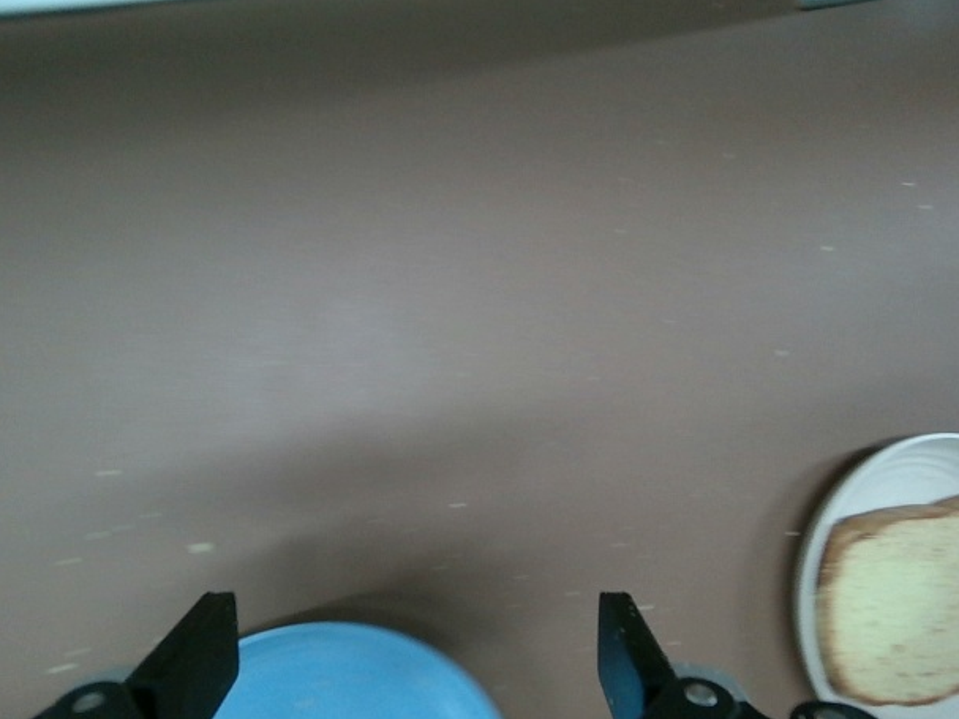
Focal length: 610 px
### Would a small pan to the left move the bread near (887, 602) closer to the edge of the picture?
yes

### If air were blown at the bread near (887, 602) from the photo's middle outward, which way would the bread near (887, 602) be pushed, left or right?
right

